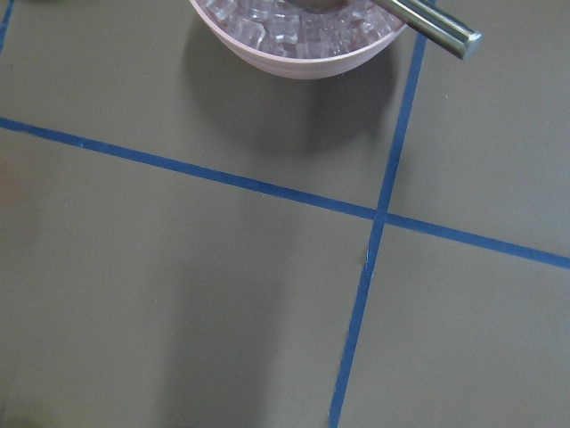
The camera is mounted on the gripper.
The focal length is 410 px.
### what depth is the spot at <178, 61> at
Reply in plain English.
The distance from the camera to the spot at <178, 61> is 15.6 inches.

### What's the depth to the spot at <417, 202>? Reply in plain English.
Seen from the camera, the spot at <417, 202> lies at a depth of 14.8 inches.

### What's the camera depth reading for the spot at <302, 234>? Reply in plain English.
The distance between the lens and the spot at <302, 234> is 14.7 inches.

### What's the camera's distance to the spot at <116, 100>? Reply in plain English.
Looking through the camera, the spot at <116, 100> is about 15.5 inches away.

